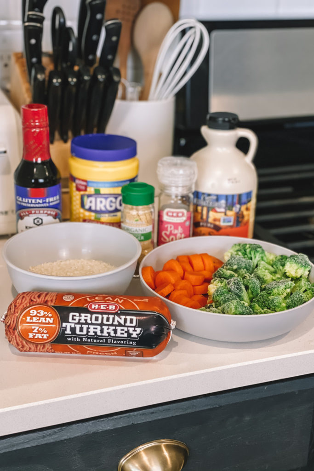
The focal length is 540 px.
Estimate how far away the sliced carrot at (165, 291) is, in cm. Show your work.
Opposite edges: (158, 294), (172, 285)
True size ≈ 2.4 cm
Apparent size = √((172 − 158)² + (294 − 285)²) = 17 px
Depth = focal length × true size / apparent size = 540 × 2.4 / 17 = 76.2 cm
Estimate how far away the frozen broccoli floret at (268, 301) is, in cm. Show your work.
Opposite edges: (250, 305), (286, 303)
True size ≈ 4.8 cm
Apparent size = √((286 − 250)² + (305 − 303)²) = 36 px
Depth = focal length × true size / apparent size = 540 × 4.8 / 36 = 72.0 cm
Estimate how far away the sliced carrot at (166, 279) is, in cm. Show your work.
Opposite edges: (154, 281), (180, 278)
True size ≈ 3.8 cm
Apparent size = √((180 − 154)² + (281 − 278)²) = 26 px
Depth = focal length × true size / apparent size = 540 × 3.8 / 26 = 78.9 cm
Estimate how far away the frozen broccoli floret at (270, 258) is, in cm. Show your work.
Opposite edges: (263, 256), (275, 260)
True size ≈ 1.9 cm
Apparent size = √((275 − 263)² + (260 − 256)²) = 13 px
Depth = focal length × true size / apparent size = 540 × 1.9 / 13 = 78.9 cm
